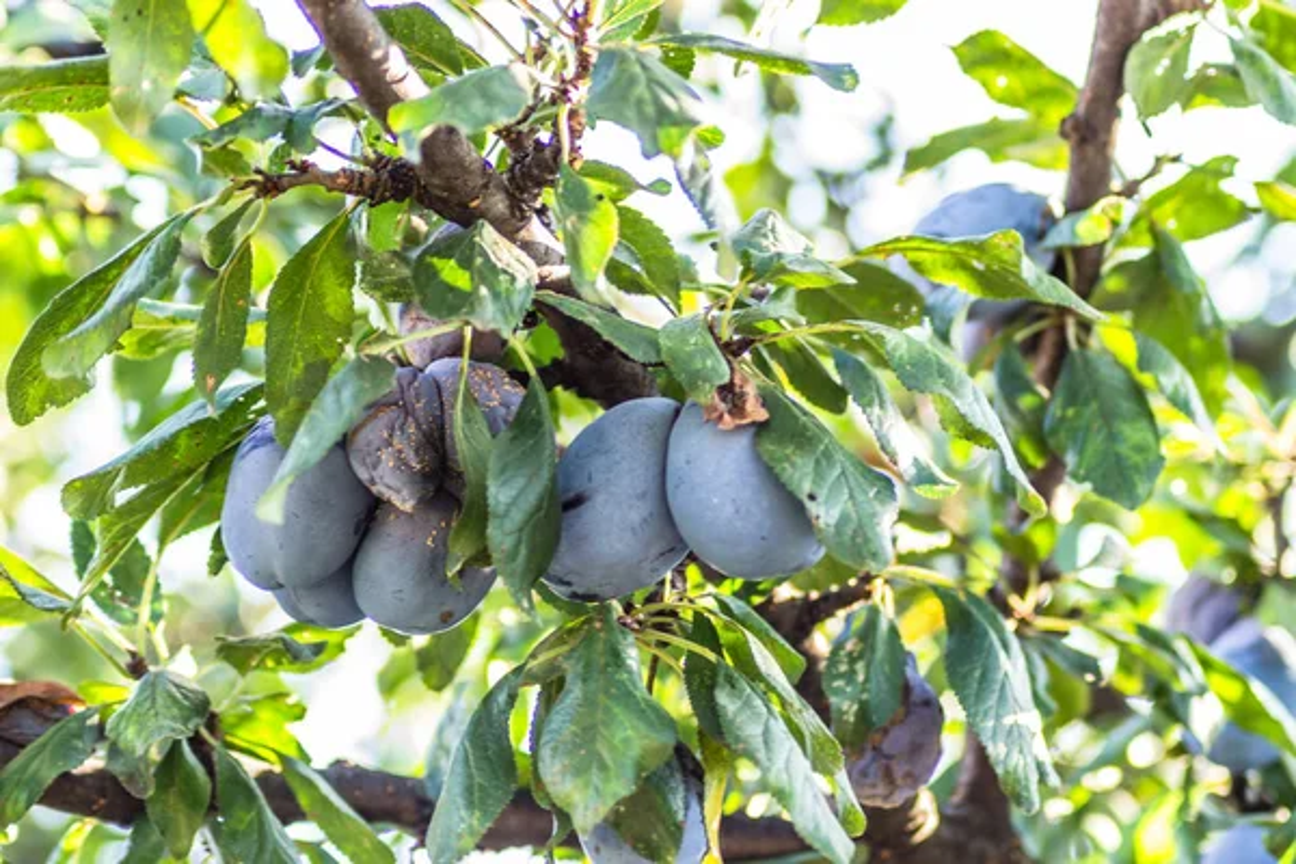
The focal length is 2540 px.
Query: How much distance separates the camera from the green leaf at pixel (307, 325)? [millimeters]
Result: Approx. 595 millimeters.
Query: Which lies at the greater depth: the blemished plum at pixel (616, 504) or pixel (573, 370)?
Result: Pixel (573, 370).
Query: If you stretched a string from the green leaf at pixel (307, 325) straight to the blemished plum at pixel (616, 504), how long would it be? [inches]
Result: Approx. 3.7 inches.
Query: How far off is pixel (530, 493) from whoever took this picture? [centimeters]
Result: Approx. 53.9 centimeters.
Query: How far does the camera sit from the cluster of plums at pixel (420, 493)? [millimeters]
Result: Approx. 564 millimeters.
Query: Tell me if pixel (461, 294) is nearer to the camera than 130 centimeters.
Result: Yes.
